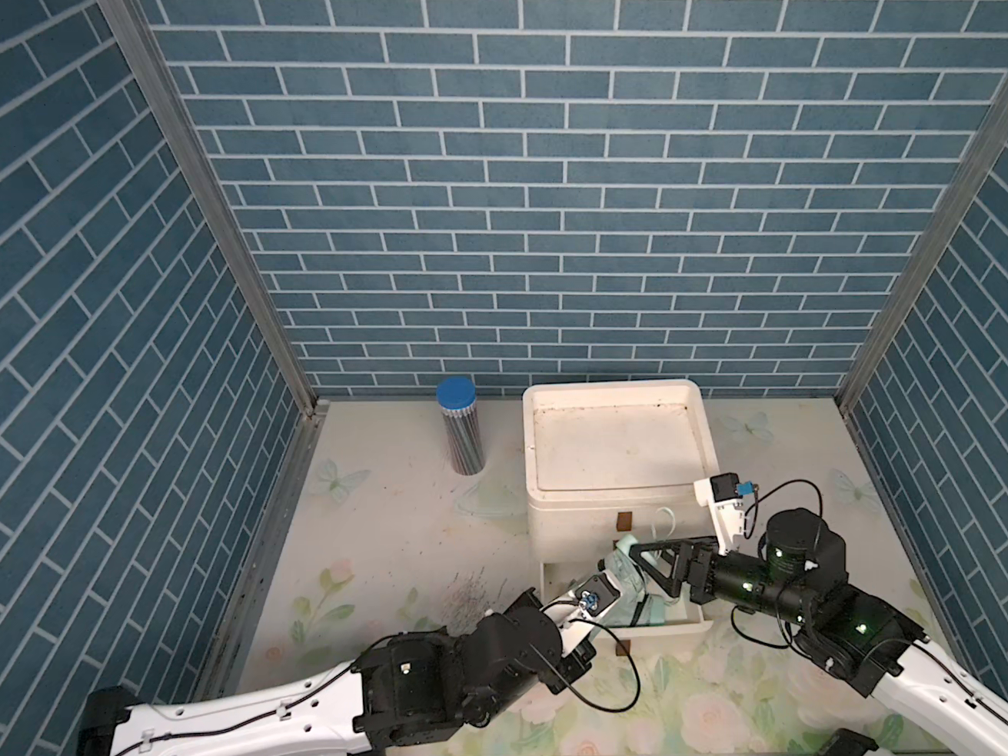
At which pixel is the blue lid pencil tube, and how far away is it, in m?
(456, 396), 0.961 m
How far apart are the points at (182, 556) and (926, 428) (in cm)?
125.9
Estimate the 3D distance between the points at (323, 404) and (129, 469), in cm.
51.7
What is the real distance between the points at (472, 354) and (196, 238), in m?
0.508
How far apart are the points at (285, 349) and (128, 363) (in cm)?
39.8
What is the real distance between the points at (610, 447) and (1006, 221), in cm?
67.4
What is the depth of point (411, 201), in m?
0.932
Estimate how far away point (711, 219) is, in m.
0.954
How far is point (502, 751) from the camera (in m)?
0.801
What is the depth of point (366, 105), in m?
0.824
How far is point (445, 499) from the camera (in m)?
1.074
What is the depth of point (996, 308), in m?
0.856
